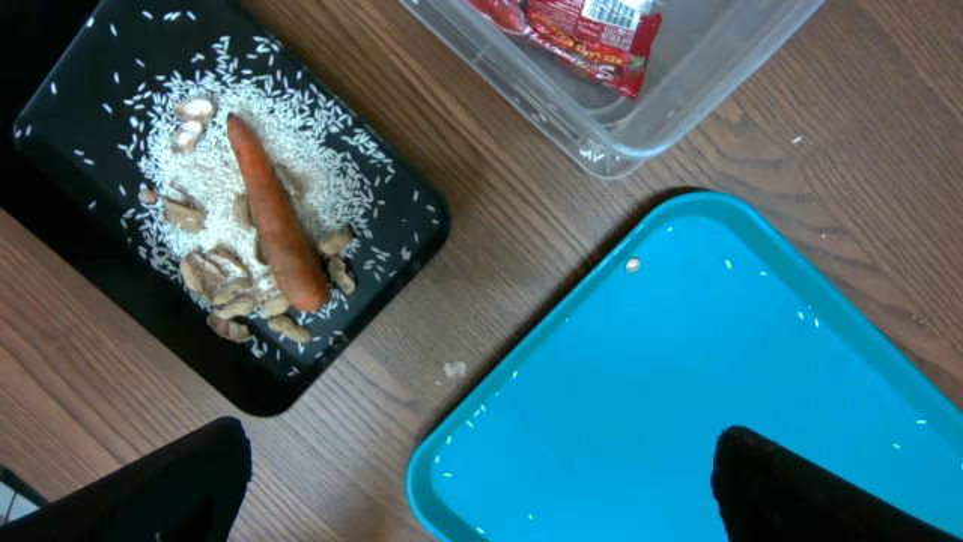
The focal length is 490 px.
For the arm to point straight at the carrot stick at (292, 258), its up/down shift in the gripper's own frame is 5.1 centimeters down.
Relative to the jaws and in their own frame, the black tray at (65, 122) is 27.3 centimeters to the left, 2.1 centimeters up and 25.5 centimeters forward.
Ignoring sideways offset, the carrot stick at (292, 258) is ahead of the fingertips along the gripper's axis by 20.2 centimeters.
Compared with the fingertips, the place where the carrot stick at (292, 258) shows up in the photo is higher.
